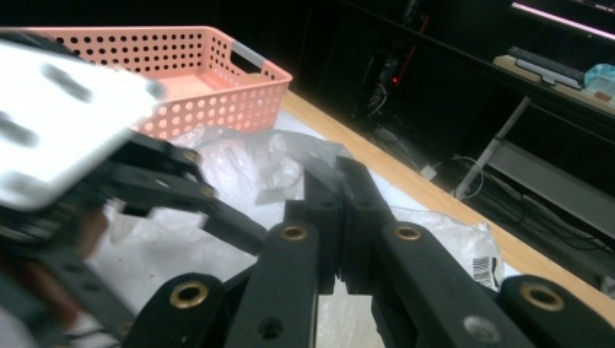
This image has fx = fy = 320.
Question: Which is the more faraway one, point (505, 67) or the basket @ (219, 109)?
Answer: point (505, 67)

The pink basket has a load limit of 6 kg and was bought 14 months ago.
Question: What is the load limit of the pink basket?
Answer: The pink basket's load limit is 6 kg.

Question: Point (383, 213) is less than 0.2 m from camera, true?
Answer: yes

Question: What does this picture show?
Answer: It shows a black mechanical gripper above crumpled plastic on a table, with a perforated pink container behind it.

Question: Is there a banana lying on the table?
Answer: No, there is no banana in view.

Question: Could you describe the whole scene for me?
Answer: Black gripper fingers with brass-coloured fasteners reach over a table covered with crumpled, translucent plastic. A pink basket with round holes sits at the back left, and a blurry white object is close to the camera on the left. Beyond the table's wooden edge is a dark area with cables and another surface holding a keyboard.

